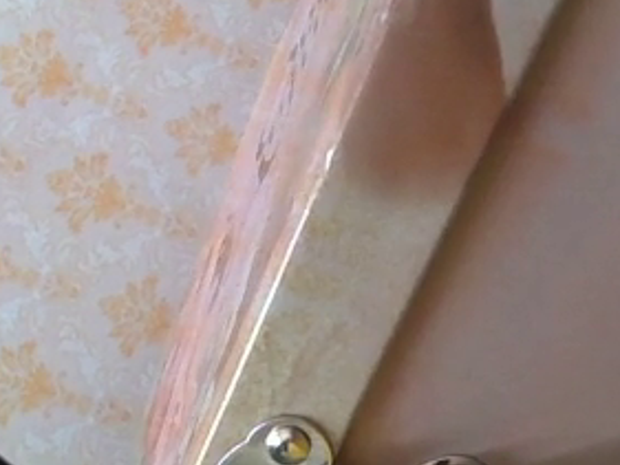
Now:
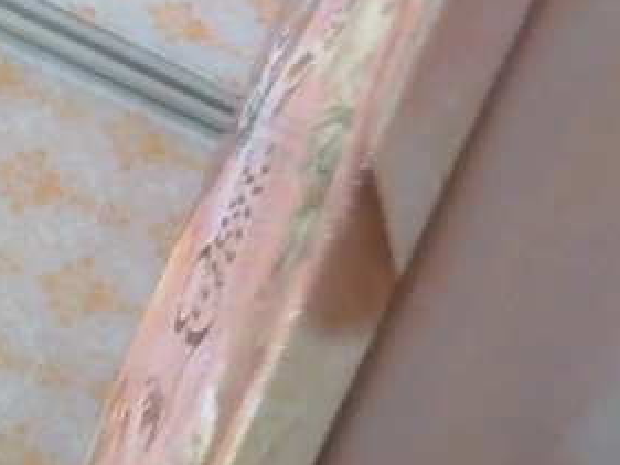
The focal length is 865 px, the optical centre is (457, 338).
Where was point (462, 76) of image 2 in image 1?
out of view
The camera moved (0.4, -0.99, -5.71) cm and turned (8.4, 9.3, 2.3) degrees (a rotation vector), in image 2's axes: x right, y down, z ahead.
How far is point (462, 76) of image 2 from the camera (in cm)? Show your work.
Same point in image 1: out of view, so can't triangulate
Depth ≈ 13.8 cm
